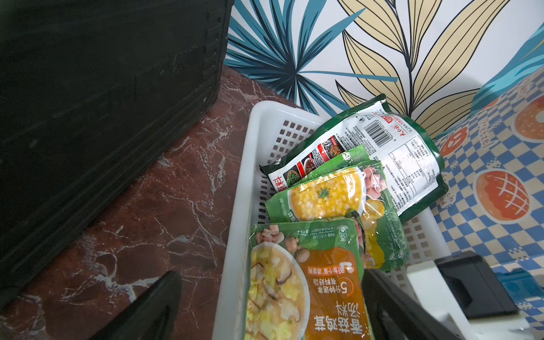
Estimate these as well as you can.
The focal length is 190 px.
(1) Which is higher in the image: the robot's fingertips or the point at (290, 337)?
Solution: The robot's fingertips are higher in the image.
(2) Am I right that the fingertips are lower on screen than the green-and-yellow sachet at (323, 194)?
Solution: Yes.
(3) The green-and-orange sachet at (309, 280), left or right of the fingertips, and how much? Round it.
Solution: Around 4 centimeters to the right.
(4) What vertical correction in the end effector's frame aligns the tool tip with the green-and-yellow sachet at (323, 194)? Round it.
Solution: Move 5 centimeters down.
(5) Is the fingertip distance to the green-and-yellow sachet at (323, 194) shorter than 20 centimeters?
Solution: yes
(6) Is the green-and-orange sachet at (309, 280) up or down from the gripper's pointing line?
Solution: Move down.
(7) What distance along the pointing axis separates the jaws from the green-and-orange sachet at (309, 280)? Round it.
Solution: Approx. 7 centimeters.
